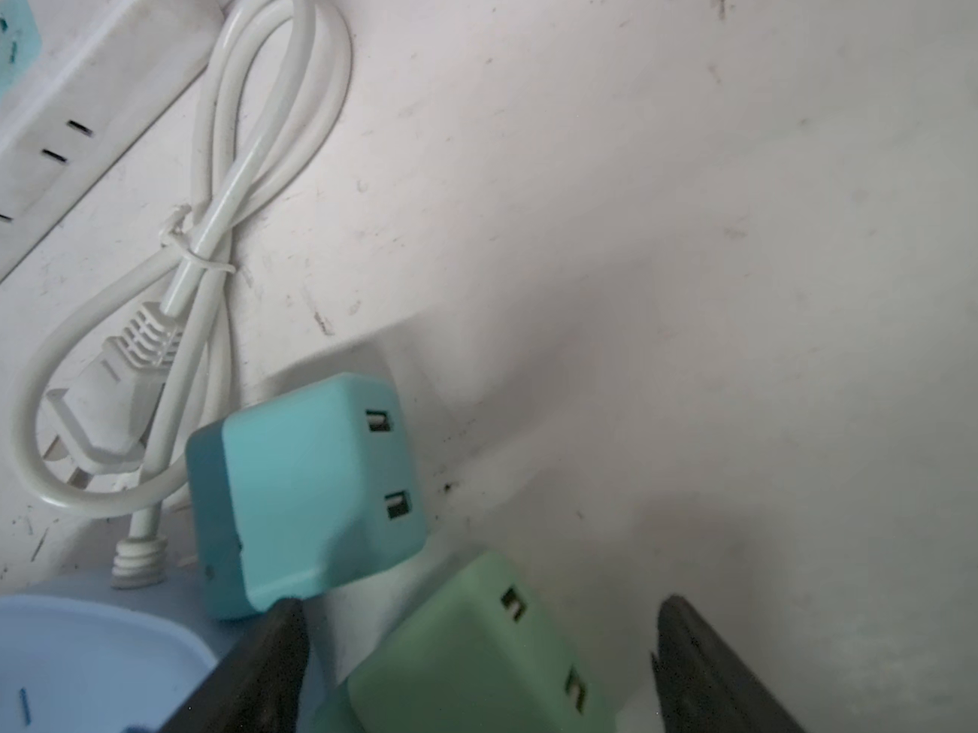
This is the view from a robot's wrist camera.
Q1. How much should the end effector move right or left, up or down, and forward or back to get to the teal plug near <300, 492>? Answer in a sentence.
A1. For the jaws to reach the teal plug near <300, 492>, they need to travel 3.7 centimetres to the left, 1.1 centimetres up and 2.0 centimetres forward.

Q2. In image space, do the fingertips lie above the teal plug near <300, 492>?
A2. No.

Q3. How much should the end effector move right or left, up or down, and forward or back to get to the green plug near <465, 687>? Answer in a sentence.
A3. For the jaws to reach the green plug near <465, 687>, they need to travel 0.2 centimetres to the left, 0.7 centimetres down and 0.7 centimetres back.

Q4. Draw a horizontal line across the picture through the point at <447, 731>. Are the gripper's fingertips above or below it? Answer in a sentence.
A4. In the picture, the gripper's fingertips are above the point at <447, 731>.

